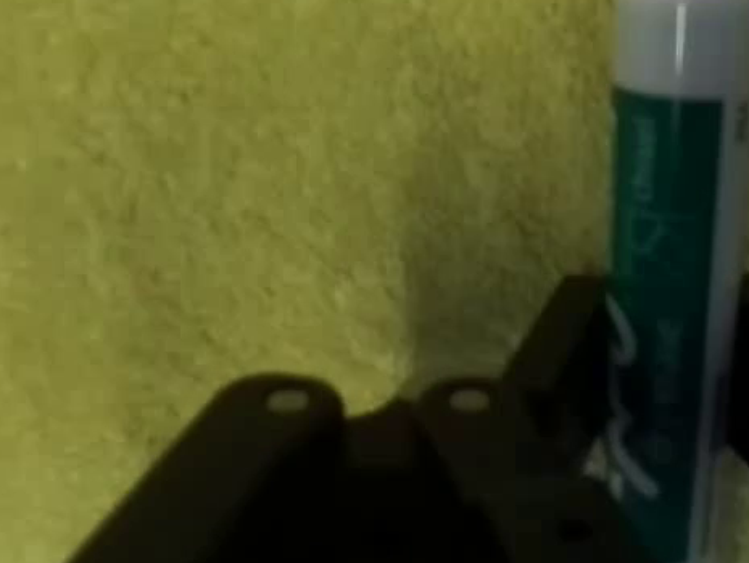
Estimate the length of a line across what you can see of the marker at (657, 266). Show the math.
Actual span ~ 1.7 cm
Edges: (607, 265), (742, 269)
Span in the image = sqrt((742 - 607)**2 + (269 - 265)**2) = 135 px
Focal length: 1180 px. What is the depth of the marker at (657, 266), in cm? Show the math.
Depth = focal length * actual span / span in the image = 1180 * 1.7 / 135 = 14.9 cm
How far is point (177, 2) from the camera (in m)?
0.161
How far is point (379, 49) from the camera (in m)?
0.164
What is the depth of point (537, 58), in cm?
16.5
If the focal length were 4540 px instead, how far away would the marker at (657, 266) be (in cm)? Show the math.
Depth = focal length * actual span / span in the image = 4540 * 1.7 / 135 = 57.2 cm
